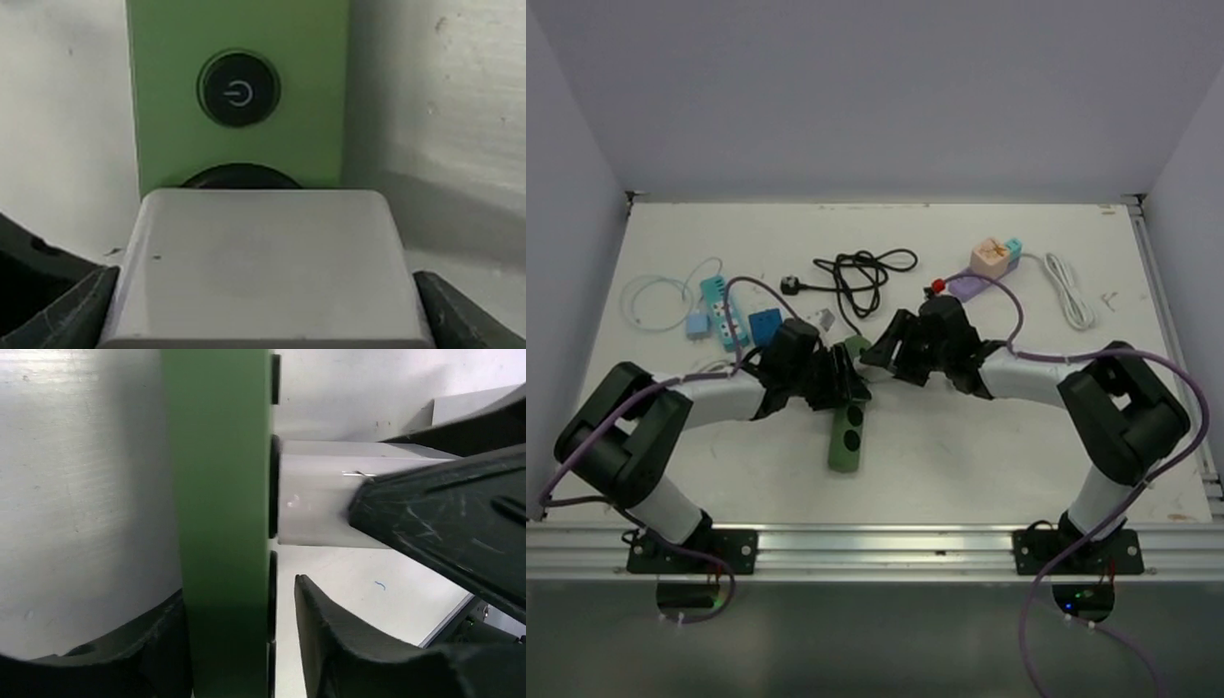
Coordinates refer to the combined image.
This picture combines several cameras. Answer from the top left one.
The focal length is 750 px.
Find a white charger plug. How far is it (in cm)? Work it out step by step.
Pixel: (264, 333)
Edges: (103, 330), (432, 334)
Size in the image = √((432 − 103)² + (334 − 330)²) = 329 px
True size ≈ 5.1 cm
Depth = focal length × true size / size in the image = 750 × 5.1 / 329 = 11.6 cm
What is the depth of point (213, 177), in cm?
16.3
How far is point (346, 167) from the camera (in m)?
0.192
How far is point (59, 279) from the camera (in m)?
0.208
